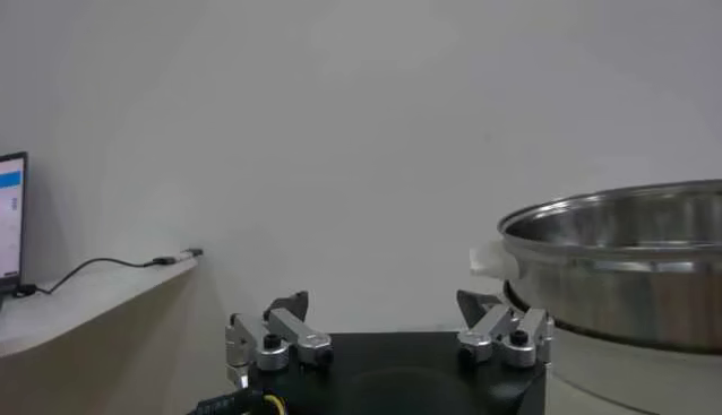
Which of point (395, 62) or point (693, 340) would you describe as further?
point (395, 62)

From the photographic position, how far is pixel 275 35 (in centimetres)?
65.1

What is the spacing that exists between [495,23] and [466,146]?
208 millimetres

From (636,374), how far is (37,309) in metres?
0.653

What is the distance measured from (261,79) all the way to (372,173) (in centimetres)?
25.7

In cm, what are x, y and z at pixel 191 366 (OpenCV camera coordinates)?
(-33.1, 31.2, 72.3)

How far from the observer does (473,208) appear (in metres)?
0.647

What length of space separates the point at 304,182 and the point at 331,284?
191mm

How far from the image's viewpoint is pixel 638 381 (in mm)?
268

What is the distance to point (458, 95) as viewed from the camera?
631mm

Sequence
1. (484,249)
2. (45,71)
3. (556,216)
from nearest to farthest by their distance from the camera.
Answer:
(484,249)
(556,216)
(45,71)

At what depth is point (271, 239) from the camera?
685 mm

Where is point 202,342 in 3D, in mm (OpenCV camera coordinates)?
(-307, 260, 716)

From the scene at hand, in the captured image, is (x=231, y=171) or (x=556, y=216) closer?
(x=556, y=216)

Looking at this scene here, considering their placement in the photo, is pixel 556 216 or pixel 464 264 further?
pixel 464 264

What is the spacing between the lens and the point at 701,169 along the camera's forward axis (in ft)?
1.996

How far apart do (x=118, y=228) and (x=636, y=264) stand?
0.800m

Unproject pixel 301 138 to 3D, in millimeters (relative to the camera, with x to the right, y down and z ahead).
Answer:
(-105, -122, 663)

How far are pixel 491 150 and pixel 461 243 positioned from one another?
16.9cm

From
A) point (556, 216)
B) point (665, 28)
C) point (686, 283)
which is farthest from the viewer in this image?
point (665, 28)

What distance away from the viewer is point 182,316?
2.345 ft

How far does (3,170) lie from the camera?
68.4cm

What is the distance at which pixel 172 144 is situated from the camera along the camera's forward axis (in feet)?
2.249
